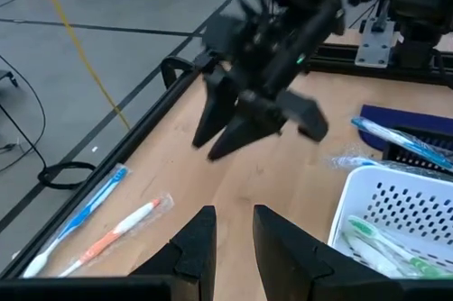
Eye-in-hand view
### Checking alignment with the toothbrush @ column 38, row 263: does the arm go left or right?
left

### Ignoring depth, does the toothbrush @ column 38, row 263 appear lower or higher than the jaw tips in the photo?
lower

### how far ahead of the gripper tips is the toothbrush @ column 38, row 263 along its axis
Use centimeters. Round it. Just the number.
18

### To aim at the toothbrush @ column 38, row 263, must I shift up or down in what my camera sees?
down

